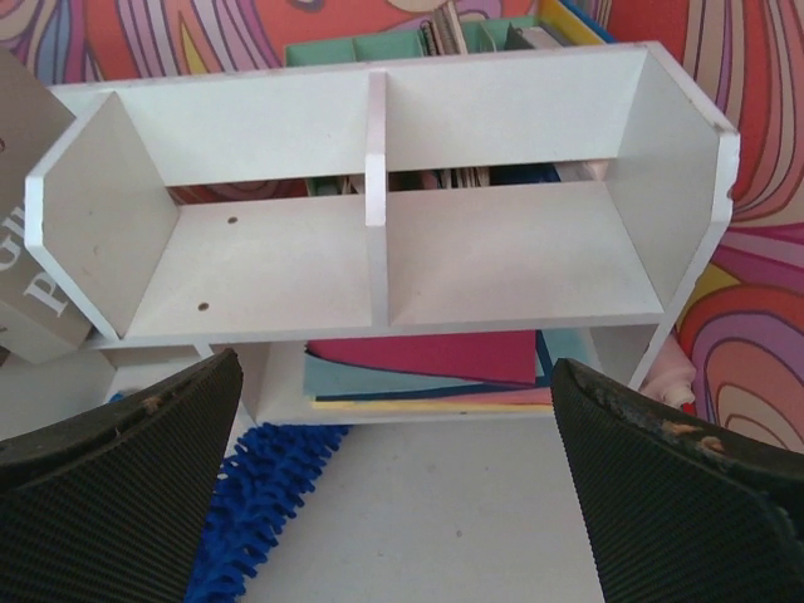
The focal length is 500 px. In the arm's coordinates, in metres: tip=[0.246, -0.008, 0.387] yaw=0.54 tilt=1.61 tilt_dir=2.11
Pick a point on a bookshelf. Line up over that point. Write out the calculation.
Bookshelf: pixel (604, 258)
Going straight down, the gripper lands at: (417, 525)
Gap right in the picture ≈ 0.140 m
Gap up in the picture ≈ 0.182 m
Picture right, in the arm's axes = (cos(yaw), sin(yaw)) = (cos(0.54), sin(0.54)) = (0.858, 0.514)
Picture up, in the arm's axes = (-sin(yaw), cos(yaw)) = (-0.514, 0.858)
Move = gap right × picture right + gap up × picture up = 0.140 × (0.858, 0.514) + 0.182 × (-0.514, 0.858) = (0.027, 0.228) m
Goal = tip + move = (0.246, -0.008) + (0.027, 0.228) = (0.273, 0.220) m
Distance to move = √(0.027² + 0.228²) = 0.230 m
Lined up before the move (within 0.02 m)? 0.230 ≥ 0.02, so no
